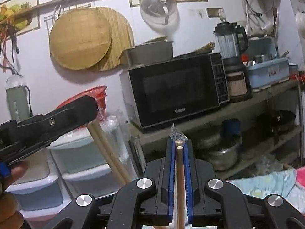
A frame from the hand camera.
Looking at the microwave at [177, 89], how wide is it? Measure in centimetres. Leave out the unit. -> 27.7
